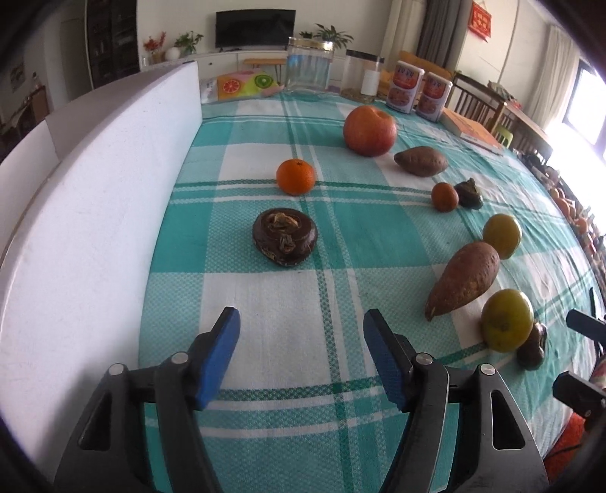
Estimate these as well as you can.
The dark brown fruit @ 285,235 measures 0.044 metres across.
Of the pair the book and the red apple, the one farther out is the book.
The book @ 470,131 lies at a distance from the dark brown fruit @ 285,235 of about 0.580 metres.
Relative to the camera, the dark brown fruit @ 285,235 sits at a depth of 0.152 metres.
